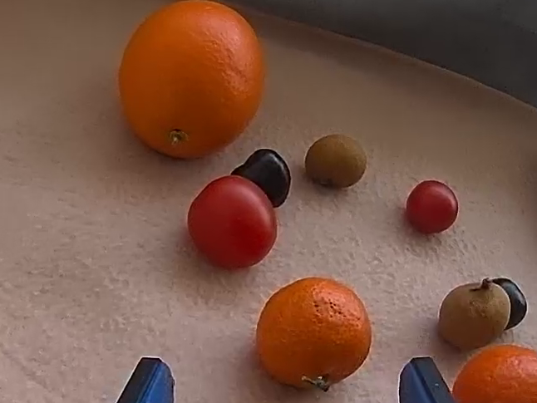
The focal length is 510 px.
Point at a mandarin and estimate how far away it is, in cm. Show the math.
Location: (313, 330)
Endpoints: (254, 333), (371, 333)
Size in the image = 371 − 254 = 117 px
Actual size ≈ 3.6 cm
Depth = focal length × actual size ÷ size in the image = 510 × 3.6 ÷ 117 = 15.7 cm
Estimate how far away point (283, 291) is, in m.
0.16
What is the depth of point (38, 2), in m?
0.26
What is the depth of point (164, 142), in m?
0.20
